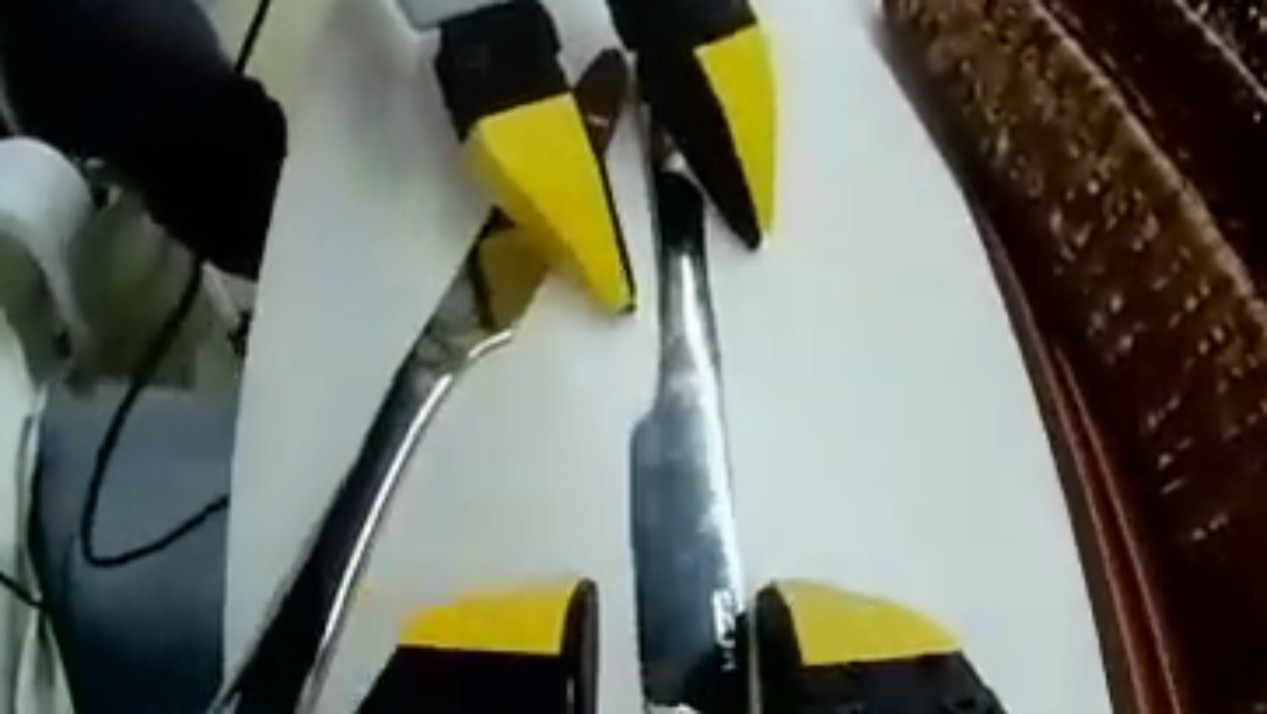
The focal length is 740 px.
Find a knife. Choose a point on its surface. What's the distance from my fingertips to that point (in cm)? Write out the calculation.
Where the fingertips would meet: at (726, 568), depth ≈ 12.8 cm
Knife: at (698, 631), depth ≈ 12.0 cm
Forward = object depth - fingertip depth = 12.0 - 12.8 = -0.8 cm
Right of the fingertips ≈ -0.5 cm
Down from the fingertips ≈ 0.9 cm
Total distance = √(forward² + right² + down²) = √((-0.8)² + (-0.5)² + 0.9²) = 1.3 cm
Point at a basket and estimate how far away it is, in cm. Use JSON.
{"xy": [1247, 229], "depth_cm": 17.9}
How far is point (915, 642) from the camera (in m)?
0.09
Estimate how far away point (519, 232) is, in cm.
17.4
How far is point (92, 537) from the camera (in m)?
0.28
